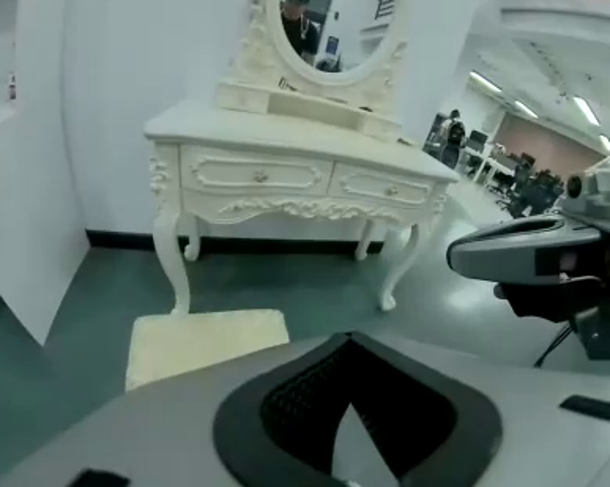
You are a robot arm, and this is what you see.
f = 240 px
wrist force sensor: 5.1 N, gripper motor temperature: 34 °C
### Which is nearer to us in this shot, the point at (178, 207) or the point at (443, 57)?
point at (178, 207)

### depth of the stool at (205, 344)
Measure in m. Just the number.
0.497

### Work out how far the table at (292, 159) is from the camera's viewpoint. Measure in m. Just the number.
0.544

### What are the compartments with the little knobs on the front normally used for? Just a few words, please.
Storing small belongings

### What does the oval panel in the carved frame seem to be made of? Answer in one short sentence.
It seems to be made of mirrored glass.

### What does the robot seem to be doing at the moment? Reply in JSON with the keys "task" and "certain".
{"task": "facing a white dressing table, with no clear task under way", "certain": false}

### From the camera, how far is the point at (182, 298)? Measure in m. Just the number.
0.826

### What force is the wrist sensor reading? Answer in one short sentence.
The wrist sensor reads 5.1 N.

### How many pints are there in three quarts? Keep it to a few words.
Six pints

